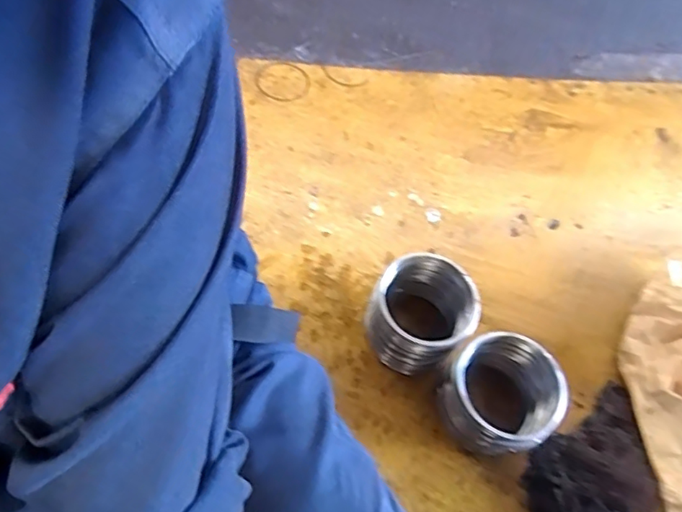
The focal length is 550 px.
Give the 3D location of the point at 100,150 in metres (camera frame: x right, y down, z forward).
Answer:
(-0.075, -0.033, 0.171)

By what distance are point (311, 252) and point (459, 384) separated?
0.400 meters

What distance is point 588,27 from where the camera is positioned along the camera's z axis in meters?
1.493

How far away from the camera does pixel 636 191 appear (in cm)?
116.3

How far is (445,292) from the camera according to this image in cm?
93.5

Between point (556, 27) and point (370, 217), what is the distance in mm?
853

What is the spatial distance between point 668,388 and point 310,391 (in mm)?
661

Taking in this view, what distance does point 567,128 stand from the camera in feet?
4.097

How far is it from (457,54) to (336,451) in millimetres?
1195

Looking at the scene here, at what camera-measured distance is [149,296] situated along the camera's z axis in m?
0.202

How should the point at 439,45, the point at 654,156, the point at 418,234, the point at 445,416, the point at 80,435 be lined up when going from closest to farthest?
the point at 80,435
the point at 445,416
the point at 418,234
the point at 654,156
the point at 439,45

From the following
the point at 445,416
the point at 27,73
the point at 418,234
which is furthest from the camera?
the point at 418,234

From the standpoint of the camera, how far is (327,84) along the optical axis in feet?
4.215

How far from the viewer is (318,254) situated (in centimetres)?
106.2

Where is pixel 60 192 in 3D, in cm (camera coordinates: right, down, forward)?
(-8.6, -1.9, 16.7)

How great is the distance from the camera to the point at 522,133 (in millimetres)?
1249

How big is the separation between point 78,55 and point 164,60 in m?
0.025

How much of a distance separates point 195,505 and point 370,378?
2.192 feet

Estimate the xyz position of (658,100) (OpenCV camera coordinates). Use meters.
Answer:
(0.742, -0.363, 1.276)

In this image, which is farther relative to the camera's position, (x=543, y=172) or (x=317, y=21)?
(x=317, y=21)

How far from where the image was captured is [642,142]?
1.223 meters

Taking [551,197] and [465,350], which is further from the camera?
[551,197]

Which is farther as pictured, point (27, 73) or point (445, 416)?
point (445, 416)
